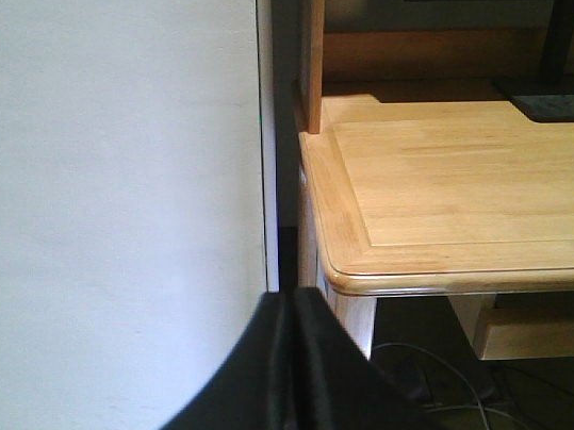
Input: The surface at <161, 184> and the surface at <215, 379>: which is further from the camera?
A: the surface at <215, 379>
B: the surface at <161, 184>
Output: B: the surface at <161, 184>
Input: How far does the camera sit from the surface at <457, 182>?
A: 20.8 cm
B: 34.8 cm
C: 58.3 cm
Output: C: 58.3 cm
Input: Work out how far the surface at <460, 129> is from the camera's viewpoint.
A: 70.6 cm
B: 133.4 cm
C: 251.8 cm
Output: A: 70.6 cm
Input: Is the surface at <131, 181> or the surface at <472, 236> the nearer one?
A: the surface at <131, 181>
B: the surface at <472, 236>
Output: B: the surface at <472, 236>
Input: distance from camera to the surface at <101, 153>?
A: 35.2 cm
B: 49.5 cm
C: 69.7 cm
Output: C: 69.7 cm
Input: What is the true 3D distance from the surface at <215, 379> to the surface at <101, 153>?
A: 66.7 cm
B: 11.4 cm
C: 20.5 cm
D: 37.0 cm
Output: A: 66.7 cm
